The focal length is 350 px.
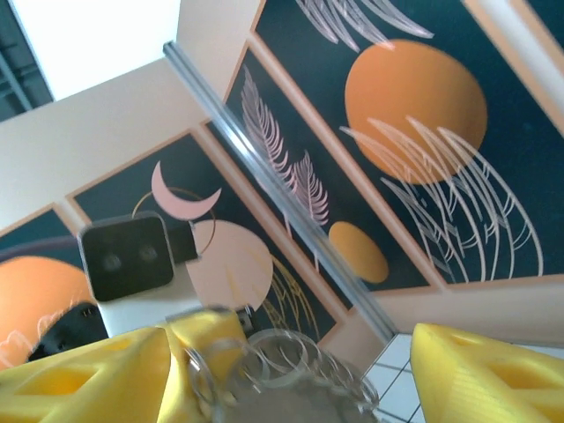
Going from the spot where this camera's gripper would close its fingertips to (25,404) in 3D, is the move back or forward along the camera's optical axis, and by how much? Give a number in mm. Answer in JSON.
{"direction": "back", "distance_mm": 35}

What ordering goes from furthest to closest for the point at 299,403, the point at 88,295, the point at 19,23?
the point at 19,23 → the point at 88,295 → the point at 299,403

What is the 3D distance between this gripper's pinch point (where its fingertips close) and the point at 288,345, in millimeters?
36

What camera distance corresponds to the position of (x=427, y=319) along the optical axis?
774 mm

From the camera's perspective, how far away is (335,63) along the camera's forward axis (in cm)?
56.3

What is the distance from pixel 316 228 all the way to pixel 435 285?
31.6cm

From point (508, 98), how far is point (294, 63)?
356 mm

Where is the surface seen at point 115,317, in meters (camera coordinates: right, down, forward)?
(-0.086, 0.053, 0.179)

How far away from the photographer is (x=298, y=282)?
2.871 ft

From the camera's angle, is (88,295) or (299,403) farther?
(88,295)

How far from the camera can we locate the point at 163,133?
0.84m

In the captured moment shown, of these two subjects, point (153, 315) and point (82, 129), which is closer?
point (153, 315)

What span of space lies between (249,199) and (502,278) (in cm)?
56.4

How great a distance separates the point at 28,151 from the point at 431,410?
0.87 meters

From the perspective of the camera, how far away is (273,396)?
0.11m

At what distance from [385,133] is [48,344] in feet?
1.70

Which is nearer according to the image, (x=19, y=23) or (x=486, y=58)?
(x=486, y=58)

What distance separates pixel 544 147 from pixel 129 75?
84.8 cm

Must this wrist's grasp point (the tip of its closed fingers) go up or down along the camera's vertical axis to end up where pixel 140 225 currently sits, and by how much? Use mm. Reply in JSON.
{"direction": "up", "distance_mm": 29}

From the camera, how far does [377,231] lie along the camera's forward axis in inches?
28.68

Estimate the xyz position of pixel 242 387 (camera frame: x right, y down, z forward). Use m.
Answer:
(-0.012, 0.055, 0.110)

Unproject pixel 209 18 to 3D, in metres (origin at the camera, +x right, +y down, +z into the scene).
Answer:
(-0.154, -0.416, 0.733)

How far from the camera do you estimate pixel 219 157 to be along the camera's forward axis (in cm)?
88.1

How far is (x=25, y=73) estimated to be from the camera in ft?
7.53

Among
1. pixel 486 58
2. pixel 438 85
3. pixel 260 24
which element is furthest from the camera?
pixel 260 24

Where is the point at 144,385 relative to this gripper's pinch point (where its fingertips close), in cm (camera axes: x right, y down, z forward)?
(-3.4, 0.5, -1.4)

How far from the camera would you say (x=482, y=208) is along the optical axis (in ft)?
1.69
